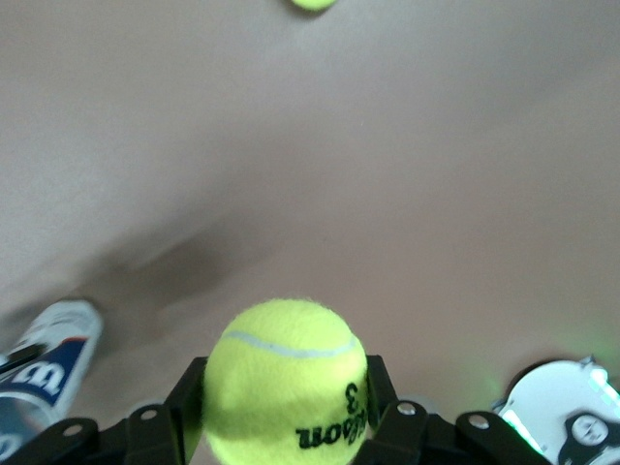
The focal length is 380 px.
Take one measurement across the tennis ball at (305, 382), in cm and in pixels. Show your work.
True size ≈ 5.9 cm
Opposite edges: (204, 382), (365, 382)
Size in the image = 365 - 204 = 161 px
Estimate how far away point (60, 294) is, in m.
0.497
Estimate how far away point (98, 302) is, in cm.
50.6
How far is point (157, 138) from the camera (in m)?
0.431
